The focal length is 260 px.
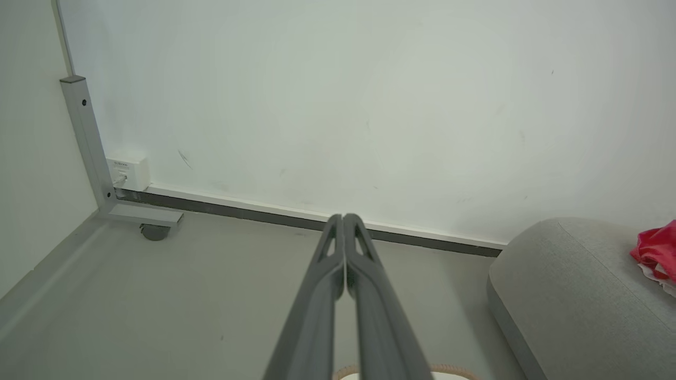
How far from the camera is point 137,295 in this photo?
53.8 centimetres

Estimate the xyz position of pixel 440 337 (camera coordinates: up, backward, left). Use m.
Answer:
(-0.332, -0.623, -0.249)

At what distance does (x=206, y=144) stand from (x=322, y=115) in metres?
0.32

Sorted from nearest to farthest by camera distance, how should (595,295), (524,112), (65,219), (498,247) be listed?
(595,295), (65,219), (524,112), (498,247)

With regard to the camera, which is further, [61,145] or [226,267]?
[226,267]

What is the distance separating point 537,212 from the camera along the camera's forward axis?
82.6 centimetres

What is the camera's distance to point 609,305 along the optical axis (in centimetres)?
40.8

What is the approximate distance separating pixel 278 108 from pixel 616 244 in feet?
2.53

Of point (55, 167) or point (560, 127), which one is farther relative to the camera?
point (560, 127)

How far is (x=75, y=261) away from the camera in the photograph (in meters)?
0.56

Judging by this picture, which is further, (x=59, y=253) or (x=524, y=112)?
(x=524, y=112)

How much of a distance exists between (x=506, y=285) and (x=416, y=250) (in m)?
0.30

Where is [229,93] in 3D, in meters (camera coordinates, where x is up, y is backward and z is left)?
(0.261, -0.602, 0.258)

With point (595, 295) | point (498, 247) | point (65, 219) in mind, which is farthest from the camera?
point (498, 247)

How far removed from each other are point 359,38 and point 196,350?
72.4 cm

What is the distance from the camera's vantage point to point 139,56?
0.55 metres

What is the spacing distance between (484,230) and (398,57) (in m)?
0.63

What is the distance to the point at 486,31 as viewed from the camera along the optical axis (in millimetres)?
545

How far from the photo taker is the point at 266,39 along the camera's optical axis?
0.54m

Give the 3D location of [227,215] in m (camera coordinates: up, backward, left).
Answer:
(-0.040, -0.795, 0.345)

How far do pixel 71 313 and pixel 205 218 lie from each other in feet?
1.19

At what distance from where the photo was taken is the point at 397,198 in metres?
0.78

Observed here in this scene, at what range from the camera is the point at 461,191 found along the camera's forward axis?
77.4 cm
